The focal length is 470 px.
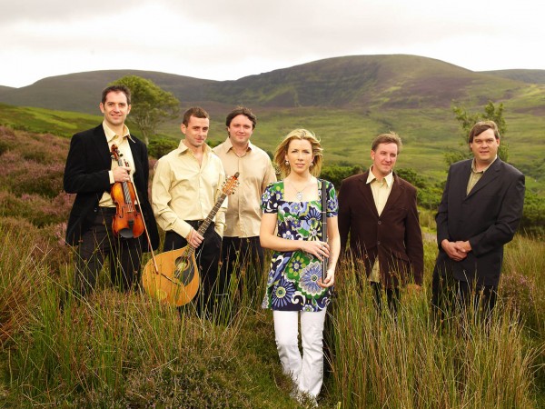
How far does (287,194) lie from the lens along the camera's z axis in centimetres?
374

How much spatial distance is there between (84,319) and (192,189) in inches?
62.2

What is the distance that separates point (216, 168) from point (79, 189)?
4.30 ft

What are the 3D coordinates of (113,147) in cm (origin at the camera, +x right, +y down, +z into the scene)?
(-145, -52, 426)

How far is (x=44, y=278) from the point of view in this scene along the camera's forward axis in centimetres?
391

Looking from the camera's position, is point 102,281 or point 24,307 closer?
point 24,307

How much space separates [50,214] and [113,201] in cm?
504

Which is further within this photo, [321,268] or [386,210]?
[386,210]

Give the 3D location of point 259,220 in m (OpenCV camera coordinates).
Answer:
(-0.15, 0.18, 5.17)

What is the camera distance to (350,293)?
3.89 meters

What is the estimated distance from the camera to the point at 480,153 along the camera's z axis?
4.46 meters

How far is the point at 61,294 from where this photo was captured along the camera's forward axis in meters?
4.29

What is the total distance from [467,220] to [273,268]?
2.07m

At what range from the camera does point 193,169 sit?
454cm

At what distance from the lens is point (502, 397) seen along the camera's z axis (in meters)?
3.39

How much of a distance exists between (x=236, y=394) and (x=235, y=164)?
2.63m

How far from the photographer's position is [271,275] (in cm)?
372

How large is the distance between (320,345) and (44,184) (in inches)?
349

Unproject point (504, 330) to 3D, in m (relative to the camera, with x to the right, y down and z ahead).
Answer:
(1.74, 0.94, 3.51)

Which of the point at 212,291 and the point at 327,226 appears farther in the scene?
the point at 212,291

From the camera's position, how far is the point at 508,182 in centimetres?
436
